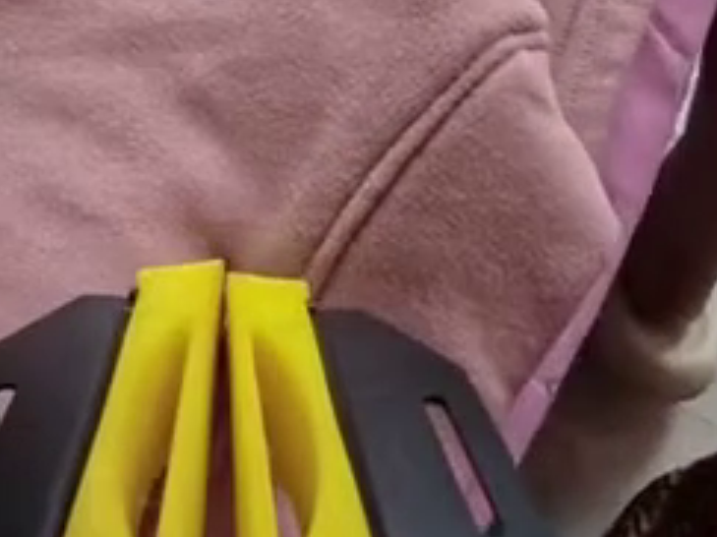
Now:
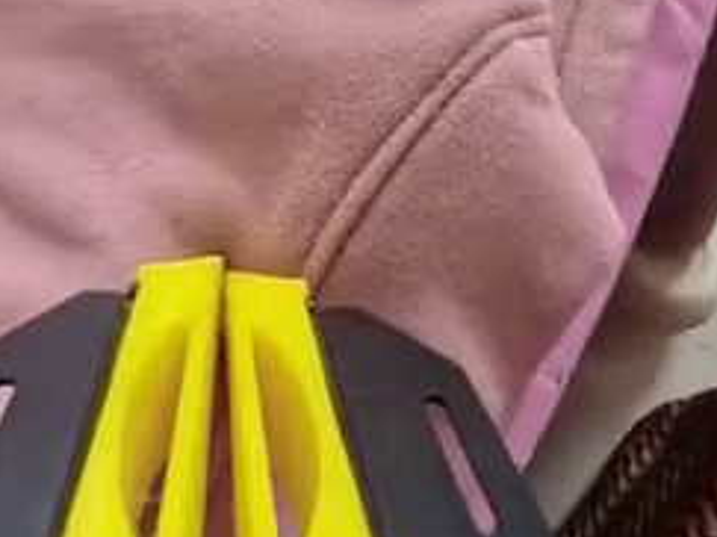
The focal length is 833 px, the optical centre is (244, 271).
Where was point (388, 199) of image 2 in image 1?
[401, 187]
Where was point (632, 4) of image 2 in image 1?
[621, 31]
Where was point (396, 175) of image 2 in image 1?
[410, 166]
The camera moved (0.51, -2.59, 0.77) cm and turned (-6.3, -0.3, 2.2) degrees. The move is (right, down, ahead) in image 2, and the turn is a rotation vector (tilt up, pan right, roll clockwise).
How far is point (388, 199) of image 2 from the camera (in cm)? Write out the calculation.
Same point in image 1: (401, 187)
Lens distortion: small
Without the rotation = (401, 187) rotated by (6.3, 0.3, -2.2) degrees = (403, 87)
Shift in y = 87 - 199 = -112 px
Pixels from centre = 87 - 271 = -184 px
Depth = (focal length * move down - pixels from centre * move ahead) / shift = (833 * (-2.59) - (-184) * 0.77) / (-112) = (-2157.47 - (-141.68)) / (-112) = -2015.79 / (-112) = 18.0 cm
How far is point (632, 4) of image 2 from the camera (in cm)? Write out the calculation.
Same point in image 1: (621, 31)
Lens distortion: too large to triangulate
Estimated depth ≈ 21.6 cm
